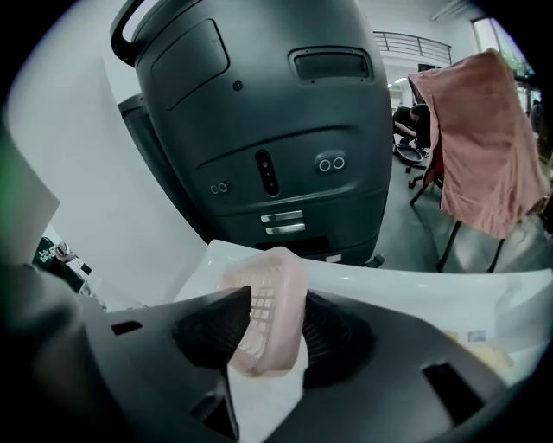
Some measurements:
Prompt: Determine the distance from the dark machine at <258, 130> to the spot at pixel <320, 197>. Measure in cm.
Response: 17cm

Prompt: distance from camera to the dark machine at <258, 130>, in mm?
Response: 183mm

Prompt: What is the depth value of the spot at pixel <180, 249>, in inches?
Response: 12in

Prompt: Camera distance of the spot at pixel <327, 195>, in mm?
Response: 249mm

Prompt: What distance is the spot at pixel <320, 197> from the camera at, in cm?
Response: 25cm

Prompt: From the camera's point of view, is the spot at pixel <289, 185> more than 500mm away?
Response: nope

